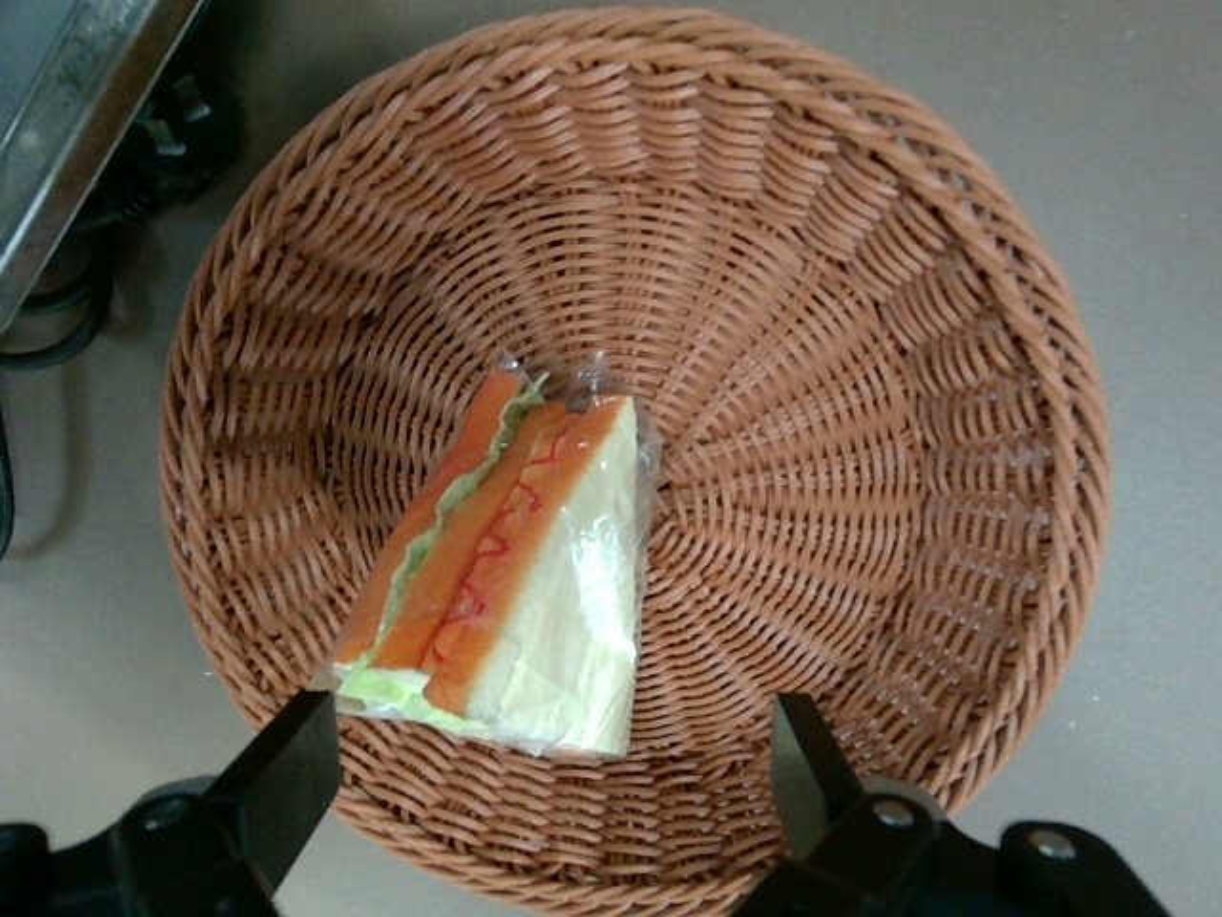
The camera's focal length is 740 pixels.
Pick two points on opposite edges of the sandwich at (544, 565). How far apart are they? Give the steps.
Physical span ≈ 7.7 cm
Edges: (394, 533), (642, 587)
Span in pixels = √((642 - 394)² + (587 - 533)²) = 254 px
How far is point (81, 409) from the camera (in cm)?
29.7
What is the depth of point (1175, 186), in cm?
24.0
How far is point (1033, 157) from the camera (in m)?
0.241
